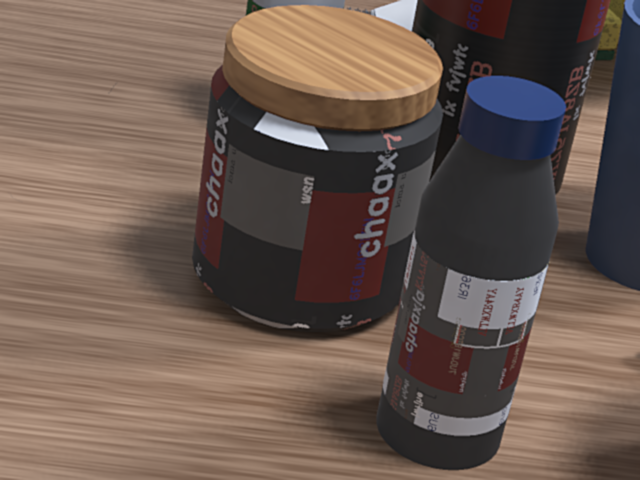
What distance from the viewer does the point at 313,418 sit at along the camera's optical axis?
474 millimetres

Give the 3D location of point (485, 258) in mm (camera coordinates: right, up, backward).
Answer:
(50, -6, -418)

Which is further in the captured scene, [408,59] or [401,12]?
[401,12]

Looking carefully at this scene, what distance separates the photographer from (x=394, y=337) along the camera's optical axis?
18.00 inches

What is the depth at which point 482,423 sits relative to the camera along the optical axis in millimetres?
453

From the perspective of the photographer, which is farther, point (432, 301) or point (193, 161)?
point (193, 161)

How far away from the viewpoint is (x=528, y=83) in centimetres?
42.5

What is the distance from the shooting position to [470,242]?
16.41 inches

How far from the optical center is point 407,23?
0.692 metres

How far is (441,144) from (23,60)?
22.1 cm

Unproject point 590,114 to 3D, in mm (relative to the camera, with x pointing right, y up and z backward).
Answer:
(141, 66, -724)

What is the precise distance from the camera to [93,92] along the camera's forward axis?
66.4cm

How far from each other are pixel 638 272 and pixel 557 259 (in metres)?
0.036

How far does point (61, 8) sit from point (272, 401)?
0.344 m

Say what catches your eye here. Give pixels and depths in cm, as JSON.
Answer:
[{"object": "jar", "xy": [315, 166], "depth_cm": 47.5}]

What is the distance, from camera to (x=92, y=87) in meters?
0.669

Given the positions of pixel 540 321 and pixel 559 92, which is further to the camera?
pixel 559 92

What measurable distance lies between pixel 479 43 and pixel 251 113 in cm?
13.4
